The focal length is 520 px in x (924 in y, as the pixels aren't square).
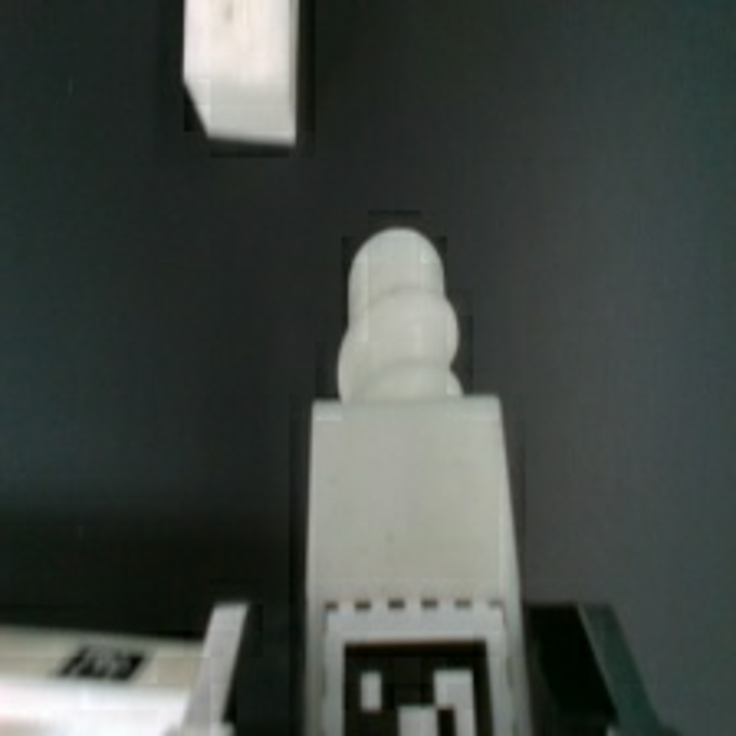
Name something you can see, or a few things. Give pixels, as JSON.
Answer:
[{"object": "held leg", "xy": [415, 494]}, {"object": "black-and-white tag", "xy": [422, 685]}]

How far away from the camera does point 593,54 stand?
7.73 inches

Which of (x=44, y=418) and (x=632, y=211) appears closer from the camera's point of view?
(x=44, y=418)

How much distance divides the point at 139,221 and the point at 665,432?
0.193 m

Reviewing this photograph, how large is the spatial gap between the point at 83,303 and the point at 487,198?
0.142 meters

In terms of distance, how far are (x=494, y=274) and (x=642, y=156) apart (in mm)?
63

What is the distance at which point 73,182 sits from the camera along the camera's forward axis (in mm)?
177

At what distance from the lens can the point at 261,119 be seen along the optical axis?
0.564 ft

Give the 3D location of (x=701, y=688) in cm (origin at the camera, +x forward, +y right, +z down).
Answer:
(18.9, 12.0, 6.7)

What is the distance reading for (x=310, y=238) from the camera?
0.184m

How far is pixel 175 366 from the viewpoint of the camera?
0.584 feet

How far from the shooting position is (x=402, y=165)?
7.39 inches

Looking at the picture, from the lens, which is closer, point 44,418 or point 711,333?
point 44,418

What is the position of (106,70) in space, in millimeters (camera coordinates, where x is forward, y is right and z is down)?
(180, -92, -57)

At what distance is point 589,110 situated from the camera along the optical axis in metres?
0.195

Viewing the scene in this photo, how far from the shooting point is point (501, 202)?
0.191 m

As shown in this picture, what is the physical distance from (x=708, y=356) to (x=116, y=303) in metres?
0.213
